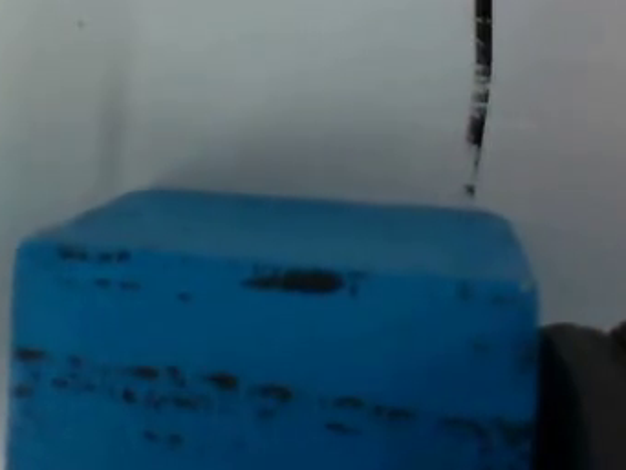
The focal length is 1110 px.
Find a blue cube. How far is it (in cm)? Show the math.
Position in the image: (224, 352)
Opposite edges: (13, 351), (537, 351)
Span in pixels = 537 − 13 = 524 px
Real span ≈ 5.0 cm
Depth = focal length × real span ÷ span in pixels = 1110 × 5.0 ÷ 524 = 10.6 cm
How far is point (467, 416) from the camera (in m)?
0.100
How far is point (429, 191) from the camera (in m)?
0.152
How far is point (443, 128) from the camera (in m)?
0.151
